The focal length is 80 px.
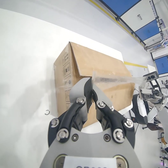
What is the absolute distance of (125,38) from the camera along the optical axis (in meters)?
2.67

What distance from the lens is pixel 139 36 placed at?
3618 millimetres

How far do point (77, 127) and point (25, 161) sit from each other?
305 mm

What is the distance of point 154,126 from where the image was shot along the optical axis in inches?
74.01

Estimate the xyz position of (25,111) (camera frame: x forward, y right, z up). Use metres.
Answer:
(0.263, -0.197, -0.092)

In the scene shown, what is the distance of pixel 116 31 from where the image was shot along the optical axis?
2285 millimetres

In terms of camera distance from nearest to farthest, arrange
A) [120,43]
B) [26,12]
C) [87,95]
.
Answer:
[87,95]
[26,12]
[120,43]

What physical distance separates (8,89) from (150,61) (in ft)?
21.32

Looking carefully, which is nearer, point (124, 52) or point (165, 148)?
point (124, 52)

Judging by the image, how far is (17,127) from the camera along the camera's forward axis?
0.24 metres

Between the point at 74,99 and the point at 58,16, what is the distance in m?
1.58

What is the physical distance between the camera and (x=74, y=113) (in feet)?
0.26

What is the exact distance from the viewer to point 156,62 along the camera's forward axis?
4.82 meters

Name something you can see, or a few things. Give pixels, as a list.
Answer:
- tape (111, 79)

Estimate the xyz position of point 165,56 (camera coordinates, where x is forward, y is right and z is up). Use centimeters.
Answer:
(428.0, 540.1, 187.2)

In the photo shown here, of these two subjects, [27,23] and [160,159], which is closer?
[27,23]

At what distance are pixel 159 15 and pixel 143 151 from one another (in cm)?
596.7

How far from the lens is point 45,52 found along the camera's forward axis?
33.6 centimetres
